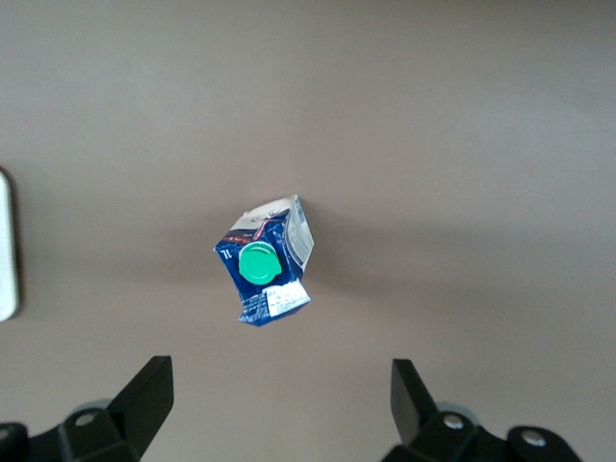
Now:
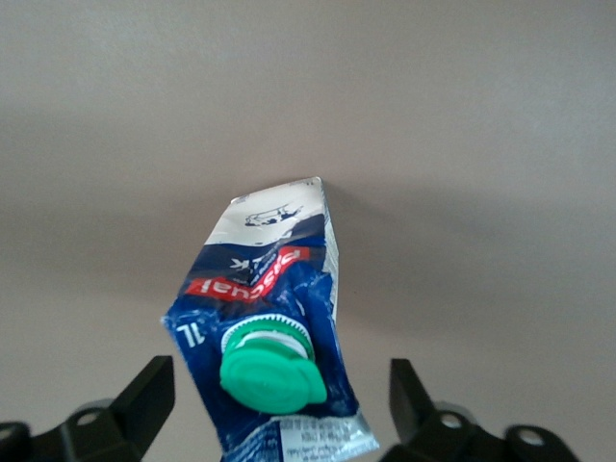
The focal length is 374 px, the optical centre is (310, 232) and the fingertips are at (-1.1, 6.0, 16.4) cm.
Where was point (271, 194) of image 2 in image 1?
[266, 206]
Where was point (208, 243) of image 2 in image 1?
[231, 229]
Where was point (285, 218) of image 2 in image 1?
[271, 214]
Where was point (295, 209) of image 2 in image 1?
[278, 210]
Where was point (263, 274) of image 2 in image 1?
[257, 234]
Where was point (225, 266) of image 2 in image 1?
[240, 235]
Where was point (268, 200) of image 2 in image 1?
[264, 209]
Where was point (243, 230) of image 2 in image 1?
[250, 223]
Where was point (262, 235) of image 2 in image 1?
[257, 222]
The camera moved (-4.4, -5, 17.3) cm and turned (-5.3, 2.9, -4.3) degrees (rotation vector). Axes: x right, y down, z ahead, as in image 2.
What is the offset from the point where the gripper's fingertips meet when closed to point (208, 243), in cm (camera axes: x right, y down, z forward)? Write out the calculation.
Same point in image 1: (231, 229)
Lens distortion: small
With the camera's turn undone = (231, 229) rotated by (5.3, -2.9, 4.3) degrees = (212, 187)
Disparity in y = 187 - 243 = -56 px
Pixels from centre = 187 - 232 = -45 px
Depth = (focal length * move down - pixels from centre * move ahead) / disparity = (374 * (-5) - (-45) * 17.3) / (-56) = (-1870 - (-778.5)) / (-56) = -1091.5 / (-56) = 19.5 cm
Right of the camera = (x - centre x) * depth / focal length = (208 - 310) * 19.5 / 374 = -5.3 cm
Down from the camera = (y - centre y) * depth / focal length = (243 - 232) * 19.5 / 374 = 0.6 cm
From the fingertips = (right, down, depth) - fingertips = (-5.3, 0.6, 19.5) - (-1.1, 6.0, 16.4) = (-4.2, -5.4, 3.1) cm
Between the fingers? no
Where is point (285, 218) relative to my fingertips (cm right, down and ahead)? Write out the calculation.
Same point in image 1: (271, 214)
Lens distortion: small
With the camera's turn undone = (271, 214) rotated by (5.3, -2.9, 4.3) degrees = (254, 175)
Disparity in y = 175 - 218 = -43 px
Pixels from centre = 175 - 232 = -57 px
Depth = (focal length * move down - pixels from centre * move ahead) / disparity = (374 * (-5) - (-57) * 17.3) / (-43) = (-1870 - (-986.1)) / (-43) = -883.9 / (-43) = 20.6 cm
Right of the camera = (x - centre x) * depth / focal length = (285 - 310) * 20.6 / 374 = -1.4 cm
Down from the camera = (y - centre y) * depth / focal length = (218 - 232) * 20.6 / 374 = -0.8 cm
From the fingertips = (right, down, depth) - fingertips = (-1.4, -0.8, 20.6) - (-1.1, 6.0, 16.4) = (-0.3, -6.8, 4.2) cm
Between the fingers? no
